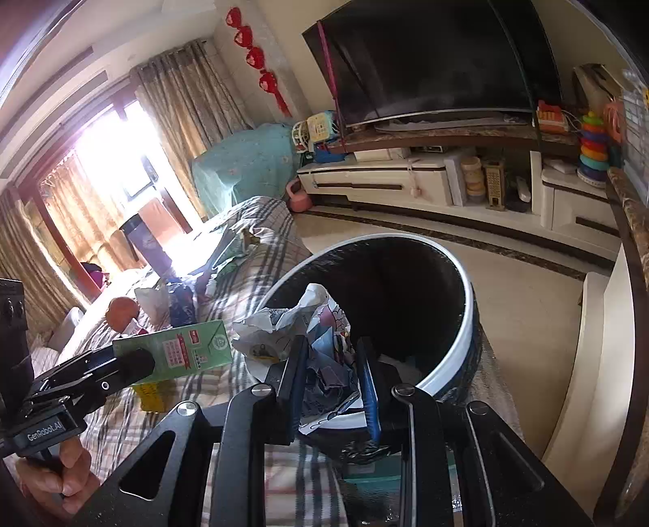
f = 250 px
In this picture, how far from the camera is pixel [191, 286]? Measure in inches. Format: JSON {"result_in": 13.7}
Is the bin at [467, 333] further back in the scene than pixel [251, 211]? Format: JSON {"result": false}
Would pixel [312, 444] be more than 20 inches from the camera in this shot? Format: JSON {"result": false}
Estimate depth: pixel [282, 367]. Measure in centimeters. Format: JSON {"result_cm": 9.4}
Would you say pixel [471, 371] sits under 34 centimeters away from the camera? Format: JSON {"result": true}
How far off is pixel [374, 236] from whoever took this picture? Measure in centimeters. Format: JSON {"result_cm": 26.7}
